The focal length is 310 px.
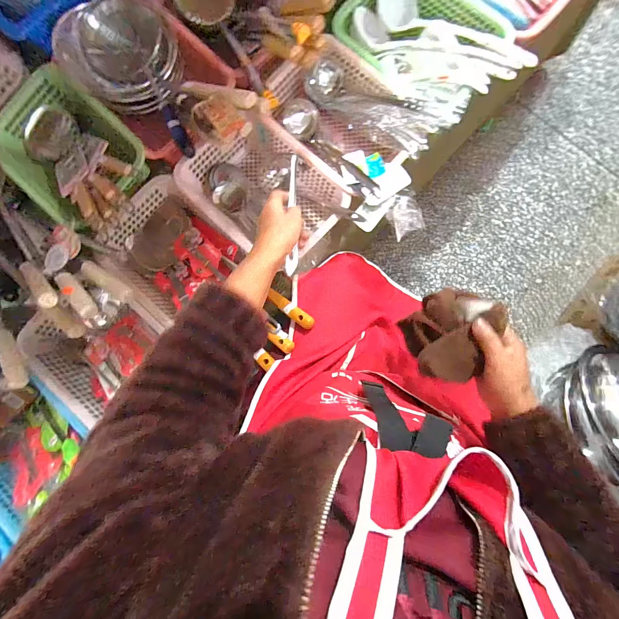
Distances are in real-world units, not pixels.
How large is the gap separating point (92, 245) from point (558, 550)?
2.378 feet

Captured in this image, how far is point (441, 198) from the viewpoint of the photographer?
3.513ft

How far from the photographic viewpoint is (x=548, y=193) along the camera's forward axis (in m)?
1.045

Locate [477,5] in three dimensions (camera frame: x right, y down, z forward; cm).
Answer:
(32.3, -58.7, 58.9)

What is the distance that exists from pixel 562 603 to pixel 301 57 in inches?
27.86

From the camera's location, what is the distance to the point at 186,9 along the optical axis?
25.57 inches

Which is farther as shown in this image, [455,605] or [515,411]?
[515,411]

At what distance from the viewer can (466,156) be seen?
106.7 cm

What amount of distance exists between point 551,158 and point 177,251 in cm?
125.3

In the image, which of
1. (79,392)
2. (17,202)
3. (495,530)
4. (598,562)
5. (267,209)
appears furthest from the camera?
(17,202)

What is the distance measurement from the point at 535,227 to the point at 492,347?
926 mm

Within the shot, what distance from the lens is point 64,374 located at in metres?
0.586

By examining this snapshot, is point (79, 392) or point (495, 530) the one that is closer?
point (495, 530)

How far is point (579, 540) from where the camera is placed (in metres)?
0.294

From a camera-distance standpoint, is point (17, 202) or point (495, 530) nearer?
point (495, 530)

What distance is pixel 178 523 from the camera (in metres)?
0.167

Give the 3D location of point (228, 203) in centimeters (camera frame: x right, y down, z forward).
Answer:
(-16.9, -22.2, 63.8)

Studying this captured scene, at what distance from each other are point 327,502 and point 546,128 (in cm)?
141.6

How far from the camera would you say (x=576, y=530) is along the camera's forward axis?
299 millimetres

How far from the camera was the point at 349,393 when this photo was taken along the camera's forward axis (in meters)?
0.421

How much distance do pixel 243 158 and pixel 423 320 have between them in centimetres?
51.8

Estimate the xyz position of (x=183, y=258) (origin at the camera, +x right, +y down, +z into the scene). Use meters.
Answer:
(-0.255, -0.103, 0.614)

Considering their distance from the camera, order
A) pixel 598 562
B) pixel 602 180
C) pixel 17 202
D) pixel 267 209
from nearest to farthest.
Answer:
pixel 598 562, pixel 267 209, pixel 17 202, pixel 602 180
